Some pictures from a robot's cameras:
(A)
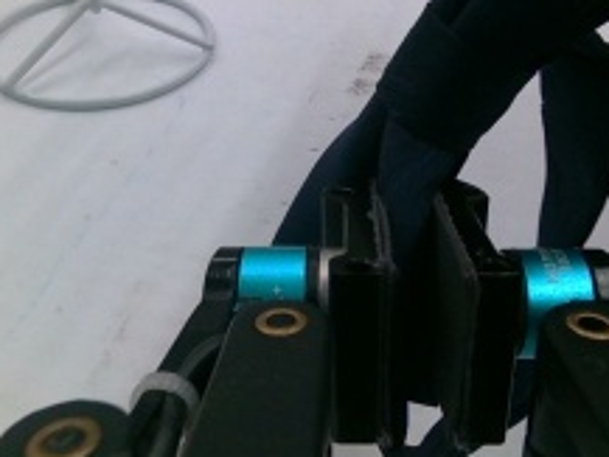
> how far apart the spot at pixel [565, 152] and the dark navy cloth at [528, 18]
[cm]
4 cm
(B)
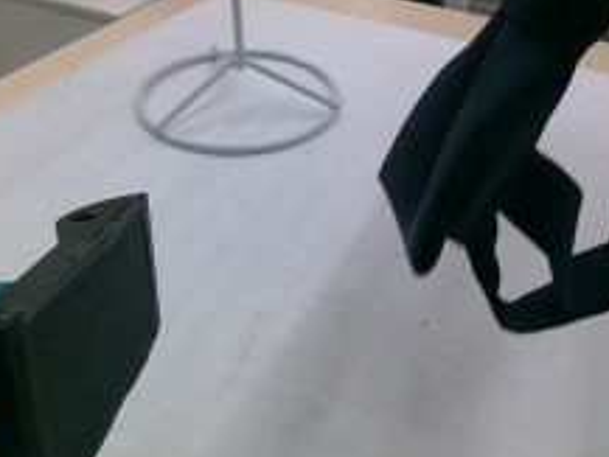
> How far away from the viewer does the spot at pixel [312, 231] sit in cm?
32 cm
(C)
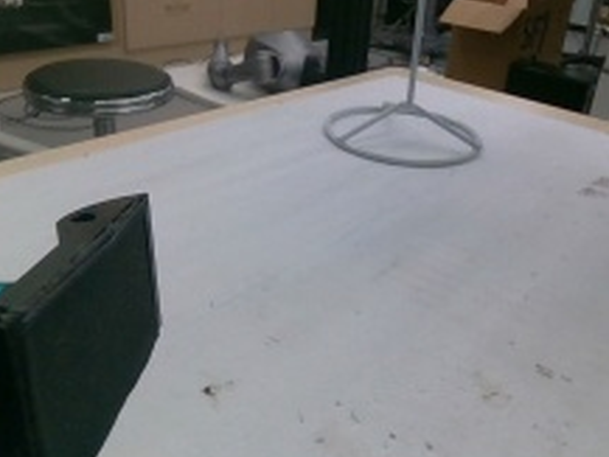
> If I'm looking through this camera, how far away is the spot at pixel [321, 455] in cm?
23 cm
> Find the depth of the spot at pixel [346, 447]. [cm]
23 cm
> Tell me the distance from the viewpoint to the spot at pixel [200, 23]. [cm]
308 cm
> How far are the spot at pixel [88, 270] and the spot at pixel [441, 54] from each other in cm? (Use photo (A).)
21 cm
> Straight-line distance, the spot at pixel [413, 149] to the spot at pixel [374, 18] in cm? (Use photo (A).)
36 cm
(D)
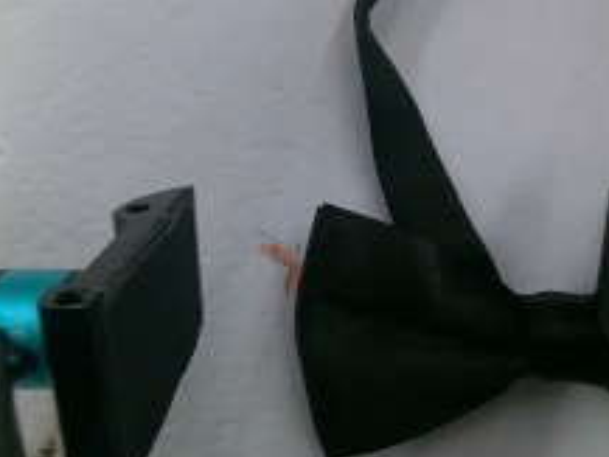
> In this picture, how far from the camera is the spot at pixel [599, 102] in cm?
12 cm
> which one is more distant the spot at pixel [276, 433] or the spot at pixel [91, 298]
the spot at pixel [276, 433]
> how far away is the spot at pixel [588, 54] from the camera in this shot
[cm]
12 cm
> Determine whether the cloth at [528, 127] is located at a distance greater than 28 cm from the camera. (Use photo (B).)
nope
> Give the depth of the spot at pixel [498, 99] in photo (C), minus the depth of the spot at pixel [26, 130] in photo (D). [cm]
53 cm
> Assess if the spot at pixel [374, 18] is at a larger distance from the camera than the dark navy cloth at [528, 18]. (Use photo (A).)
yep
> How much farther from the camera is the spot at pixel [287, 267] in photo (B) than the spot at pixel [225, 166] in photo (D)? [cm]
17 cm
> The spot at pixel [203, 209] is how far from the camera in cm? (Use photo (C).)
39 cm
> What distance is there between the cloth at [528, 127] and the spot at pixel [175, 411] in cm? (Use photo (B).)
18 cm
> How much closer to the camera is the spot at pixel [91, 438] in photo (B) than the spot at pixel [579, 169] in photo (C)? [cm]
41 cm
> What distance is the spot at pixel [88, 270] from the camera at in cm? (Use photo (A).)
26 cm
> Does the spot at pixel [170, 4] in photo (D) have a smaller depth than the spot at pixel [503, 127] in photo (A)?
yep
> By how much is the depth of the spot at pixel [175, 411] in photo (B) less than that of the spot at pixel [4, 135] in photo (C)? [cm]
173 cm
